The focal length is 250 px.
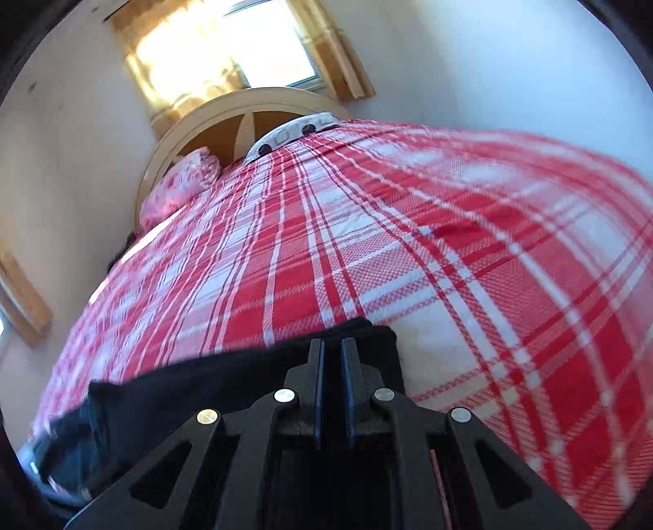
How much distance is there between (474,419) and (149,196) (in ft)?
5.404

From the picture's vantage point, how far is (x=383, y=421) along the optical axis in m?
0.070

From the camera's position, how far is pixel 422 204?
0.686 ft

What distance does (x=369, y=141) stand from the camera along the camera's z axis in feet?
2.031

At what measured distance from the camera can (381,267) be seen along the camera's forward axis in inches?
6.08

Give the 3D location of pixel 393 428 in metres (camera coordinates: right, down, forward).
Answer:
(0.019, 0.044, 0.063)

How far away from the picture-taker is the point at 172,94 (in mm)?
1126

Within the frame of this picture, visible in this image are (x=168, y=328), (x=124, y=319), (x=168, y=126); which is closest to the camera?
(x=168, y=328)

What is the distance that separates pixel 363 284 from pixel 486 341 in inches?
3.10

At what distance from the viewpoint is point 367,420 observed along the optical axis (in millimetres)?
70

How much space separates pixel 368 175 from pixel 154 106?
71.58 inches

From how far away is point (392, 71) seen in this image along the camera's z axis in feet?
4.332

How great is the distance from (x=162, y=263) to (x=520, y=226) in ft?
2.060

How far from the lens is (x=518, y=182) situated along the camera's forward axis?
0.172 m

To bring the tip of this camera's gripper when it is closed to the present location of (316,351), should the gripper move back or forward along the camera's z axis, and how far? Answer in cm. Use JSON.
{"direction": "back", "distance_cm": 2.4}

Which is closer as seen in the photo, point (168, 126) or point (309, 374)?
point (309, 374)

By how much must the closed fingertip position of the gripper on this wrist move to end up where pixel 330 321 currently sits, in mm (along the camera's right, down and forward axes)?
(0, -14, 10)

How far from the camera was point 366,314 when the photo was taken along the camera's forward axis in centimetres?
13.3

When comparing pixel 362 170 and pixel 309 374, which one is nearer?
pixel 309 374

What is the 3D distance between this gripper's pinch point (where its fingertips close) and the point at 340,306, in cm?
2.7

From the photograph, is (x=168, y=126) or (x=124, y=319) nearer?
(x=124, y=319)

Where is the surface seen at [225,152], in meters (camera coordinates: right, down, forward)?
(-0.715, -0.885, 1.466)

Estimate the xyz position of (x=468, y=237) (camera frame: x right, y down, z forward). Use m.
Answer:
(0.088, -0.027, 0.140)

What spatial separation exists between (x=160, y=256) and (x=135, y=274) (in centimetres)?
9.3

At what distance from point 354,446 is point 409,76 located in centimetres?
214.2

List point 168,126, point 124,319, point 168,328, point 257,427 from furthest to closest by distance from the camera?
point 168,126 > point 124,319 > point 168,328 > point 257,427

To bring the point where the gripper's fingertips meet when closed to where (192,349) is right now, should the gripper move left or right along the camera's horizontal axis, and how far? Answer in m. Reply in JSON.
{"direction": "left", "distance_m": 0.108}
